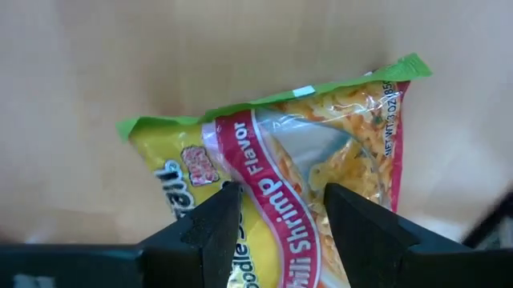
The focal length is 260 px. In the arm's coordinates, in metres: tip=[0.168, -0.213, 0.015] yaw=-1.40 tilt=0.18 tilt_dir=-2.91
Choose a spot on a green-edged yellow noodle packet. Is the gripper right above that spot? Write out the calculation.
Green-edged yellow noodle packet: pixel (312, 160)
Going straight down, the gripper lands at: (282, 192)
Offset right in the image: about 0.011 m
Offset up in the image: about 0.015 m
Image right, in the arm's axes = (cos(yaw), sin(yaw)) = (cos(-1.40), sin(-1.40)) = (0.170, -0.985)
Image up, in the arm's axes = (-sin(yaw), cos(yaw)) = (0.985, 0.170)
Move = offset right * image right + offset up * image up = 0.011 * (0.170, -0.985) + 0.015 * (0.985, 0.170) = (0.017, -0.008) m
New position = tip + move = (0.168, -0.213) + (0.017, -0.008) = (0.185, -0.221) m
Length of the move = sqrt(0.017^2 + (-0.008)^2) = 0.019 m
Lined up (within 0.02 m)? 0.019 < 0.02, so yes
